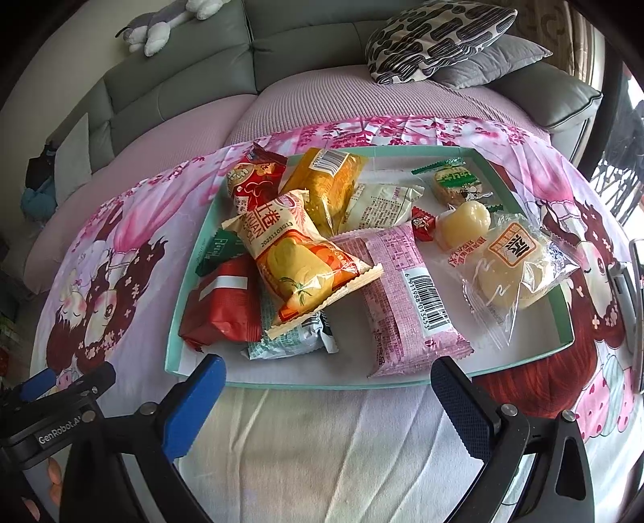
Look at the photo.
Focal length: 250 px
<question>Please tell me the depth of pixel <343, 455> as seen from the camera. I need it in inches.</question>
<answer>approximately 4.9 inches</answer>
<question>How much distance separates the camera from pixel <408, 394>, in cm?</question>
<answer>approximately 14.0 centimetres</answer>
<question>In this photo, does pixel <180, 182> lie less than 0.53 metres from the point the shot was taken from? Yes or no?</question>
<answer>yes</answer>
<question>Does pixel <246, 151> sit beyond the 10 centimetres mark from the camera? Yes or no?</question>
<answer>yes</answer>
